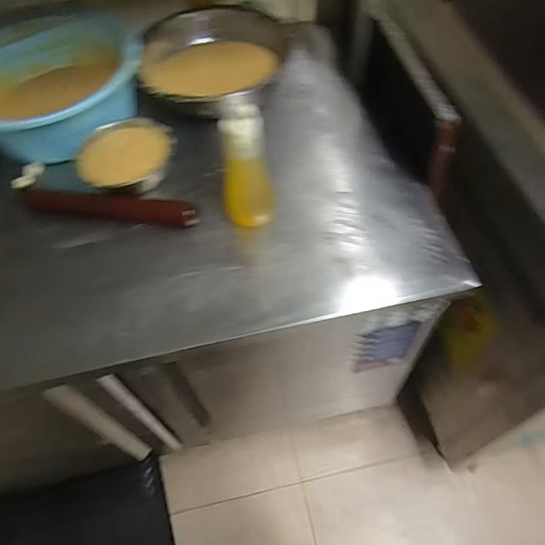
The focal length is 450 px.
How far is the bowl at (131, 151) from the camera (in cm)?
80.7
